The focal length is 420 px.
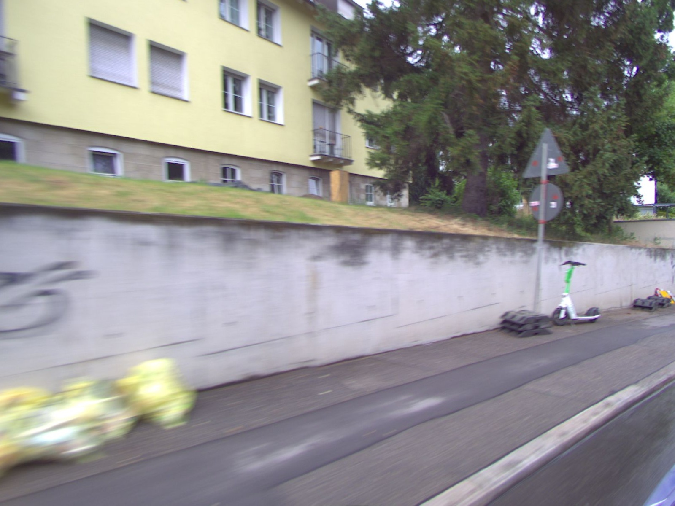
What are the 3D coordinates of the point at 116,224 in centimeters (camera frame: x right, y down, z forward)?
(-173, -21, 339)

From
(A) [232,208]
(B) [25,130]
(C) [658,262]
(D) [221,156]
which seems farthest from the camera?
(D) [221,156]

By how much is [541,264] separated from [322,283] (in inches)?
160

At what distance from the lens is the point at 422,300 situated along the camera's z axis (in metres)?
5.69

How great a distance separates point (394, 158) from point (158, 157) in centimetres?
680

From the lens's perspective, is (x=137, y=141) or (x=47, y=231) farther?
(x=137, y=141)

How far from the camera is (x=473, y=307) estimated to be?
20.9 feet

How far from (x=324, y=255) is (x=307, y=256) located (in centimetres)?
22

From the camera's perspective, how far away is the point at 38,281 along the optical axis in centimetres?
311

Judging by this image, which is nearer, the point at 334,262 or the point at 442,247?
the point at 334,262

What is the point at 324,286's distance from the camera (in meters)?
4.66

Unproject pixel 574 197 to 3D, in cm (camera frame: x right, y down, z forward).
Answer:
(515, -115, 883)

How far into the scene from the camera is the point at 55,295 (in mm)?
3178

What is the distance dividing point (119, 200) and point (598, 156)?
9334mm

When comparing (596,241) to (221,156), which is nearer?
(596,241)

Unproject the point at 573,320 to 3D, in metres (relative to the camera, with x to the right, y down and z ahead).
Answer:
(4.48, 1.23, 7.72)

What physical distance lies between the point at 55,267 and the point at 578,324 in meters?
7.81

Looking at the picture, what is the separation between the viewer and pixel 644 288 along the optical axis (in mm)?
10653

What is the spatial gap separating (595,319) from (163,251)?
313 inches

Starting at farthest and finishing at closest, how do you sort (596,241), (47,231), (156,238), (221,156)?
(221,156) > (596,241) > (156,238) > (47,231)

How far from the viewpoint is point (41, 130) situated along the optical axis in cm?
1008

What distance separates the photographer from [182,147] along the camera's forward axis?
12760 millimetres

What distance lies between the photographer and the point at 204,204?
5.73 m
